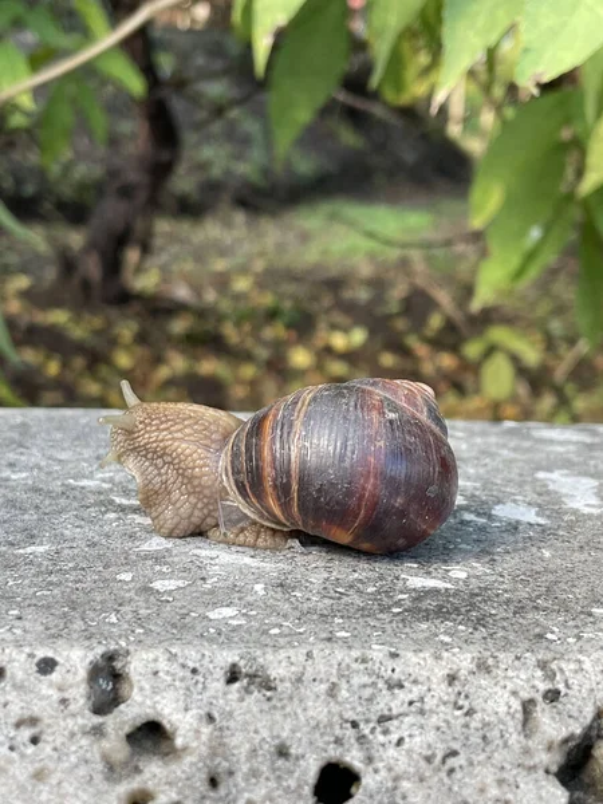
farther object (the point at (0, 653) | the point at (314, 499)): The point at (314, 499)
spatial distance the point at (172, 625) to the brown and striped shell at pixel (347, 465): 4.1 cm
camera-to-brown and striped shell at pixel (347, 465) distance: 23.8 cm
the point at (149, 619) camera range: 21.9 cm
the point at (172, 625) camera depth: 21.8 cm
measured distance the point at (314, 499) to the point at (0, 653): 5.9 cm
